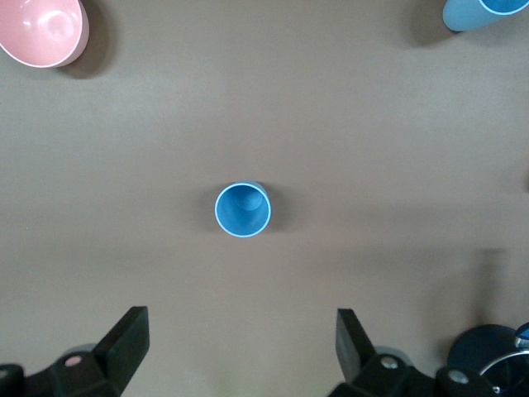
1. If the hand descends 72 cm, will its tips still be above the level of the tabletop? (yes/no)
no
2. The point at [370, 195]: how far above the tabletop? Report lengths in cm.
approximately 0.0 cm
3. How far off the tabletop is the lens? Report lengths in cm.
approximately 54.3 cm
